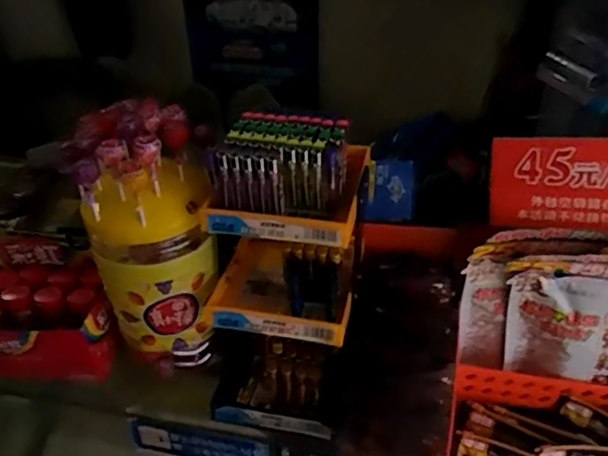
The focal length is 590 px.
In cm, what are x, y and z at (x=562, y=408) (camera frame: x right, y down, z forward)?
(30.7, 21.4, 70.2)

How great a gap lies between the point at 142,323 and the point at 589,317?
19.67 inches

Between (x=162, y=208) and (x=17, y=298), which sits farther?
(x=17, y=298)

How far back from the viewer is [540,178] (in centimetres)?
64.4

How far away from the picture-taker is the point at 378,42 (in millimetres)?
1711

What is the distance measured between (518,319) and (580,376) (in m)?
0.096

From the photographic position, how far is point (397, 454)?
0.570 metres

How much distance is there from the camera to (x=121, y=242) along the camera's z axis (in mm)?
633

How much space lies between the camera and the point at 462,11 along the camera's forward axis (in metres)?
1.581

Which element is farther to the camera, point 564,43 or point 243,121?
point 564,43

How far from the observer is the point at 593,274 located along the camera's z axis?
0.618 m

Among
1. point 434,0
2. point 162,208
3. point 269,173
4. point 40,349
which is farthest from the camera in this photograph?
point 434,0

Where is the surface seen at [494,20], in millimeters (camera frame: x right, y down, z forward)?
(504, -550, 1565)

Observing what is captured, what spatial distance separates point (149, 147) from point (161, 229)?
0.308 ft

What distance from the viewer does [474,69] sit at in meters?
1.673

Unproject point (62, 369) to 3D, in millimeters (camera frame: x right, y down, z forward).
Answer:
(-303, 177, 742)

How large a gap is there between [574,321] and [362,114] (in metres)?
1.311

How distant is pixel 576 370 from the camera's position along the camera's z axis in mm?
687

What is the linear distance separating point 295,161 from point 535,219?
0.287 metres

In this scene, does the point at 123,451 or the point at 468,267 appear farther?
the point at 123,451

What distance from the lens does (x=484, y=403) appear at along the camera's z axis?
2.382 feet

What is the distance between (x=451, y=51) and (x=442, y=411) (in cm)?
131.1

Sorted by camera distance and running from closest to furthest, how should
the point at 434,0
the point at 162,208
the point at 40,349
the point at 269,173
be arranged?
1. the point at 269,173
2. the point at 162,208
3. the point at 40,349
4. the point at 434,0
